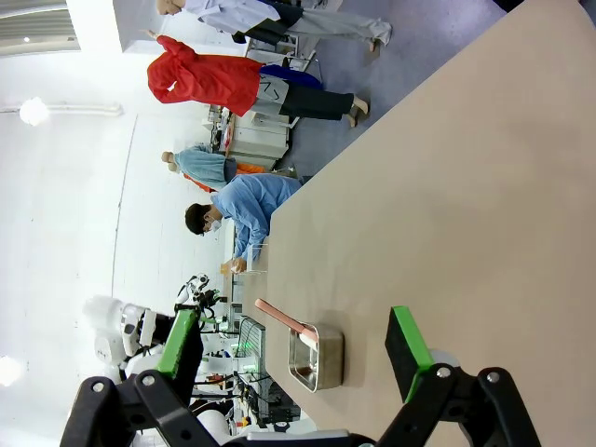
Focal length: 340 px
what is distance of the point at <376, 246> to the camera
Give it in centimetres. Just the number.
53.3
Estimate the camera's range to the point at <583, 265>. Give it in centimetres. Just the number.
20.2
Looking at this photo, what's the depth of the point at <468, 135>? Give it in centimetres. Just the number.
34.8
distance the point at <345, 161> and the point at <376, 246>
Give it in centimetres. Just the number.
21.8
Need depth of the point at <233, 158> from the camera. Give it in centimetres. Just the number.
394.9
Between the point at <345, 161> and the point at <44, 405>, which is at greater depth?
point at <44, 405>
